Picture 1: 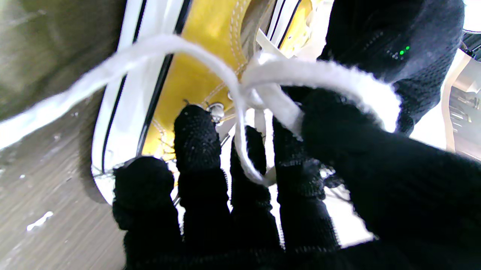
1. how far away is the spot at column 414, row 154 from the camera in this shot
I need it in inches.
2.2
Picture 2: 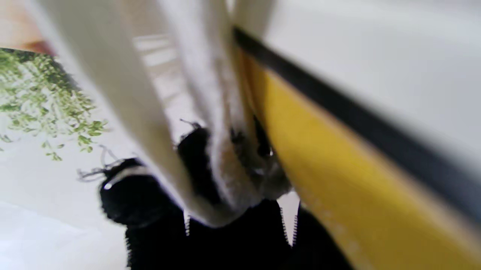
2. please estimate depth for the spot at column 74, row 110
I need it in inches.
9.6
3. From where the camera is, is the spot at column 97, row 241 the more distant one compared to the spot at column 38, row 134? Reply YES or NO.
YES
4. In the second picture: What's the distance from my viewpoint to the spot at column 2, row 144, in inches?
8.5
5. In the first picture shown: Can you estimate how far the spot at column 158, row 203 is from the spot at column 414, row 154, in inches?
3.7
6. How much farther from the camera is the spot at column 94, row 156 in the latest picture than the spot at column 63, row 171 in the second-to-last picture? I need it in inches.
5.1
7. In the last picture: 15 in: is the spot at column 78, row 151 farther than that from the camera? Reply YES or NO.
NO
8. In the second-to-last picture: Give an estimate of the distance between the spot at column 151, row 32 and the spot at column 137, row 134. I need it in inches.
2.4
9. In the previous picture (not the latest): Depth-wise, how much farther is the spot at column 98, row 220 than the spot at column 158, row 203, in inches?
4.4
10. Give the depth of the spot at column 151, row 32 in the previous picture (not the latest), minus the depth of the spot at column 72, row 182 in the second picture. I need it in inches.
-5.7
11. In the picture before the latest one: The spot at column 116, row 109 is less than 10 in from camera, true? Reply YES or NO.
YES
